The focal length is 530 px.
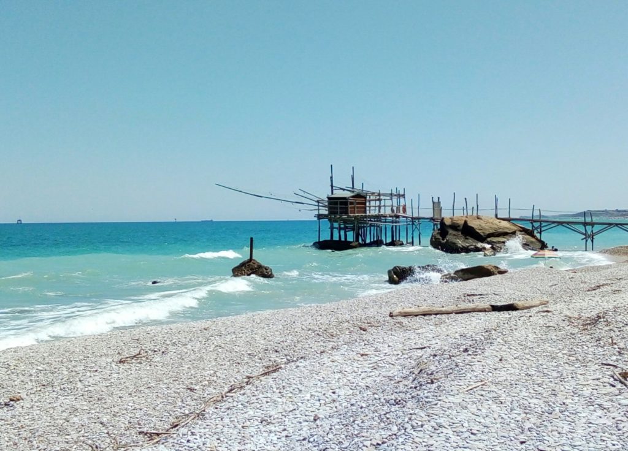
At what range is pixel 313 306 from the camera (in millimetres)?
15172

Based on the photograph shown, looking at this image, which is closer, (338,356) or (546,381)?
(546,381)

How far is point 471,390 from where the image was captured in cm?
600

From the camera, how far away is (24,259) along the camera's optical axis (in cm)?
4566

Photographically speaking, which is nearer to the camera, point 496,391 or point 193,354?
point 496,391

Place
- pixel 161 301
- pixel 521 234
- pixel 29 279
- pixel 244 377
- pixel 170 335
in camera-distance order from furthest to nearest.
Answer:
pixel 521 234 → pixel 29 279 → pixel 161 301 → pixel 170 335 → pixel 244 377

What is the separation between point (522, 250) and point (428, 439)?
3689 cm

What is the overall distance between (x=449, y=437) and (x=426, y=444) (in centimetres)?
25

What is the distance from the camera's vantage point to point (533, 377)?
6.34 metres

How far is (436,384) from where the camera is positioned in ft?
20.9

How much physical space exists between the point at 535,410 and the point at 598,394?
0.86 meters

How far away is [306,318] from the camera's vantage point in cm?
1218

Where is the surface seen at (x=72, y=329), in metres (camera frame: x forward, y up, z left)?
(13.80, -2.71, 6.30)

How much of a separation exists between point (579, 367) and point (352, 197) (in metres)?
40.3

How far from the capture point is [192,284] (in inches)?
1017

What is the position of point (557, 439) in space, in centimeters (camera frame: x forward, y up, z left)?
(486, -196, -223)

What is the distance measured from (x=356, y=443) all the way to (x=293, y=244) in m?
62.1

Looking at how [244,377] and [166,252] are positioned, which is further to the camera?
[166,252]

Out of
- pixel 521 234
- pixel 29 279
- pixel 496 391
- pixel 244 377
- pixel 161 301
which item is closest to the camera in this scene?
pixel 496 391

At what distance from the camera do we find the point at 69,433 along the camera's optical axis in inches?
247

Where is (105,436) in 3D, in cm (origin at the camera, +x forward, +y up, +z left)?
(617, -246, 243)

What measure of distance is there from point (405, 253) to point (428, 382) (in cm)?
3539

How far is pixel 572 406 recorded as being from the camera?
549 centimetres
